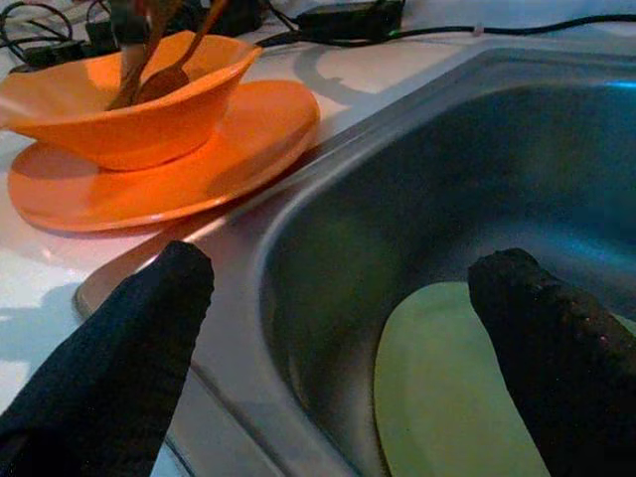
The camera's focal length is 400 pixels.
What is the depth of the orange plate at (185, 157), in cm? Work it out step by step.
True size ≈ 20.8 cm
Edge pixels: (15, 206), (318, 120)
Apparent size = sqrt((318 - 15)^2 + (206 - 120)^2) = 315 px
Distance = focal length * true size / apparent size = 400 * 20.8 / 315 = 26.4 cm
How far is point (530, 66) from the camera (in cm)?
36.1
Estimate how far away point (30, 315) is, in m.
0.195
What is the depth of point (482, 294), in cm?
9.9
